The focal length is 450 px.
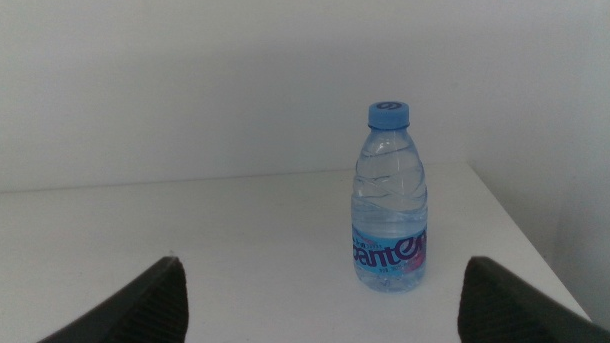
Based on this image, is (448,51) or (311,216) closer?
(311,216)

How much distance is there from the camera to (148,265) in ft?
1.541

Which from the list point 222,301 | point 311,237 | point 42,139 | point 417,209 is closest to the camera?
point 417,209

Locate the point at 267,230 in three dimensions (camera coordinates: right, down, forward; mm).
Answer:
(-44, 69, 525)

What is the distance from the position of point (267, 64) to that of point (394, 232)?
1.051 feet

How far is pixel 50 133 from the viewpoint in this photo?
642 millimetres

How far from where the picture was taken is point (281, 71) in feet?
1.983

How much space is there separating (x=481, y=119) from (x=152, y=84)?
45.4cm

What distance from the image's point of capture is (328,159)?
0.660 m

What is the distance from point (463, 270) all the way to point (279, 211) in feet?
0.748

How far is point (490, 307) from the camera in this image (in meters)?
0.102

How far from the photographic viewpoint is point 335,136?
64.5 cm

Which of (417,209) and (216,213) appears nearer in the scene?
(417,209)

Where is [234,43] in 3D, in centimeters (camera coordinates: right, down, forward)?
(-9.2, -16.7, 58.9)

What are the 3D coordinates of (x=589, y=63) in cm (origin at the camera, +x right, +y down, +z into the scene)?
(36.5, -13.9, 58.7)

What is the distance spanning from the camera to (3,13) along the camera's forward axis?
0.573 metres

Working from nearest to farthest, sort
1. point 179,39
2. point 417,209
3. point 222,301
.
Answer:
point 417,209, point 222,301, point 179,39

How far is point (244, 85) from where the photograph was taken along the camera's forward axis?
613 mm

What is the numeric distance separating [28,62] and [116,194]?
0.681ft

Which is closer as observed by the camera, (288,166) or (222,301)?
(222,301)

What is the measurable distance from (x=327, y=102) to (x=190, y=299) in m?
0.326

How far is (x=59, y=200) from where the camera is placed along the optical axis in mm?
627

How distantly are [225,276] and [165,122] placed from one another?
28.3 cm
